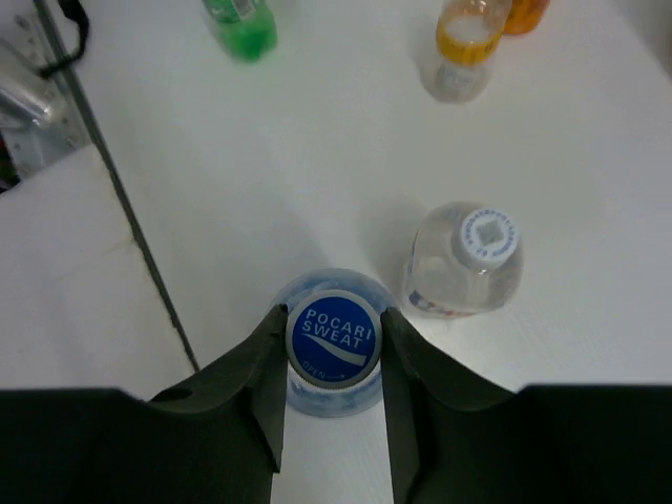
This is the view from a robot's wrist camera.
[request] If crop_x is updated from the orange bottle at (528, 20)'s center x to the green bottle at (246, 21)'s center x, does the crop move toward the right or left?
[reply] Left.
[request] If someone crossed the orange bottle at (528, 20) over to the gripper's opposite side, would it move right or left as seen by the camera?
[reply] Left.
